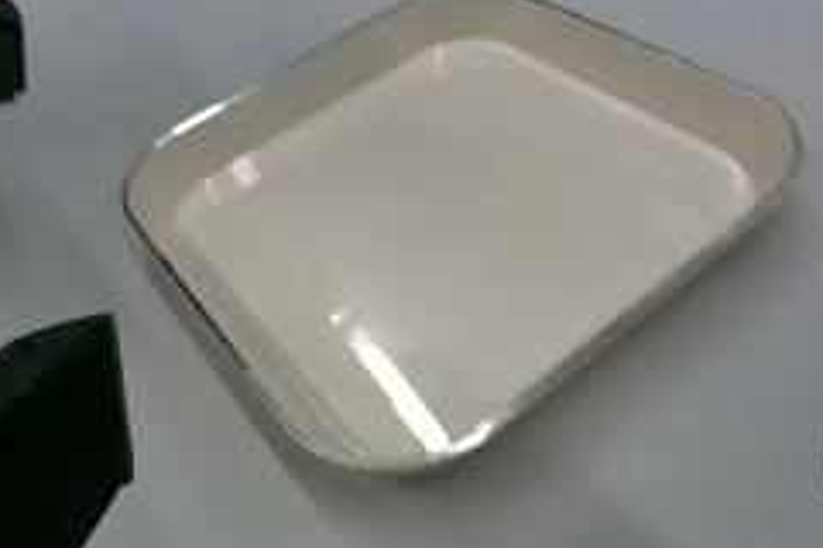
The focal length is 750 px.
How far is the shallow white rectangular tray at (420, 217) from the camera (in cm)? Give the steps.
Actual size ~ 15.5 cm
Opposite edges: (219, 372), (632, 43)
Size in pixels = sqrt((632 - 219)**2 + (372 - 43)**2) = 528 px
Distance from the camera = focal length * actual size / size in pixels = 750 * 15.5 / 528 = 22.0 cm
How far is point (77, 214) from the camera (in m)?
0.250
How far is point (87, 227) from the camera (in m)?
0.244
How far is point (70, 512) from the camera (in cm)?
7.6
